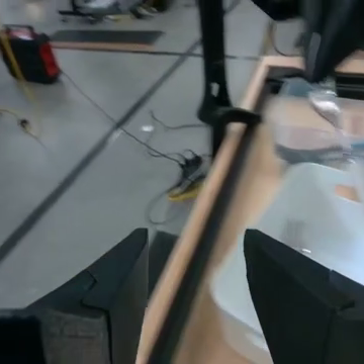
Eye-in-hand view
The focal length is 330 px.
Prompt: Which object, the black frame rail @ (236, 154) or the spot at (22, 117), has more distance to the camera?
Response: That would be the spot at (22, 117).

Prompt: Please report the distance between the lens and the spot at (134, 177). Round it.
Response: It's about 178 cm away.

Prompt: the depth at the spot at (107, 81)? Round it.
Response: Close to 271 cm.

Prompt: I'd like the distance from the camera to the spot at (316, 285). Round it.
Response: Approximately 7 cm.

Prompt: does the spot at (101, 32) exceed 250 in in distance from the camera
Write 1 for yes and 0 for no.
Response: 0

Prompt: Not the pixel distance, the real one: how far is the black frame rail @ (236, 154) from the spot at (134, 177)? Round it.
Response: Close to 134 cm.

